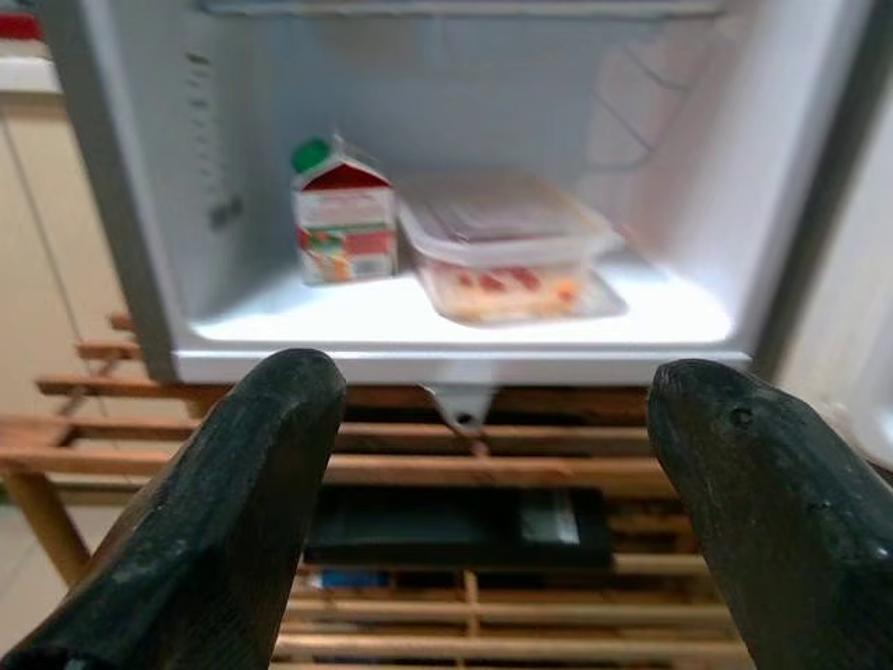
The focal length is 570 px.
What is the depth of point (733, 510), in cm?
7.6
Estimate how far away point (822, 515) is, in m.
0.06
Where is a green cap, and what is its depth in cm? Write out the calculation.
Location: (314, 150)
Opposite edges: (291, 164), (329, 145)
Apparent span = sqrt((329 - 291)^2 + (164 - 145)^2) = 42 px
Real span ≈ 3.0 cm
Distance = focal length * real span / apparent span = 570 * 3.0 / 42 = 40.7 cm
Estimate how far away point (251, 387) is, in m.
0.08
